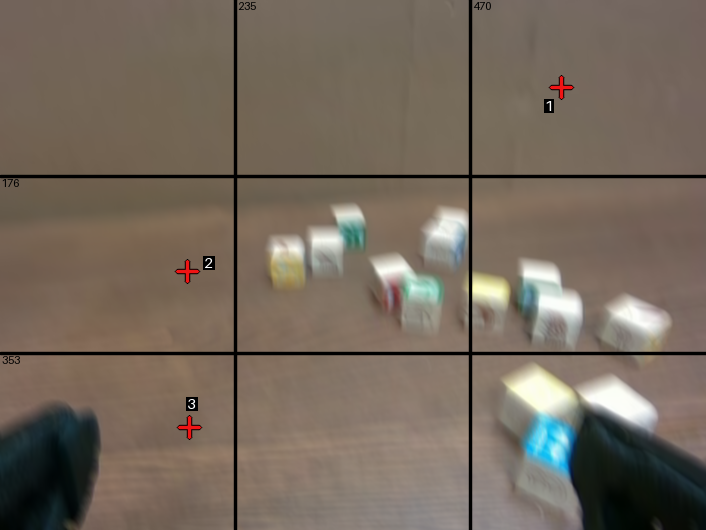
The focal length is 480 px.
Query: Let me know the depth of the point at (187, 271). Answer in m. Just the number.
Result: 0.471
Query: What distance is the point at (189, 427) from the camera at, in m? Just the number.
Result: 0.300
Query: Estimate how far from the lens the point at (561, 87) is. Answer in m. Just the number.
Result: 0.604
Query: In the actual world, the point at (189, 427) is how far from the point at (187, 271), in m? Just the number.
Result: 0.207
